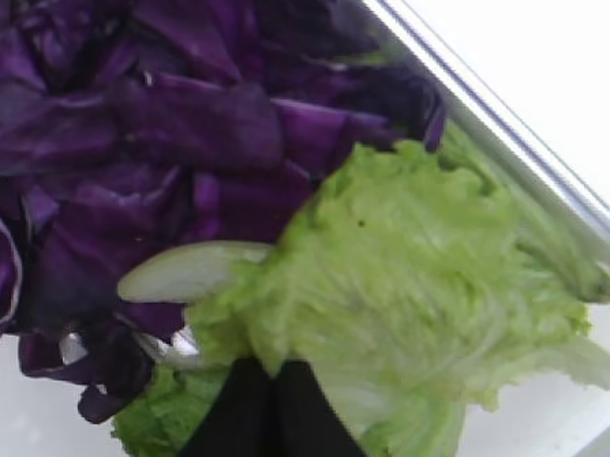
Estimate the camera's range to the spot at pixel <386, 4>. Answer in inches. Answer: 6.2 in.
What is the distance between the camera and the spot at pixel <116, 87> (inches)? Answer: About 5.8 in.
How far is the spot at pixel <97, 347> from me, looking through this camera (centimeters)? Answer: 17.4 cm, roughly.
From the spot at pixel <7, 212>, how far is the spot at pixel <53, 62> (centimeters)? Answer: They're about 4.4 cm apart.
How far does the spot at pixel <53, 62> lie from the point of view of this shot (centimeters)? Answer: Maybe 14.4 cm.
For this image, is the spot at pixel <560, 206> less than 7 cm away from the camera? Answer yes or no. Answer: no
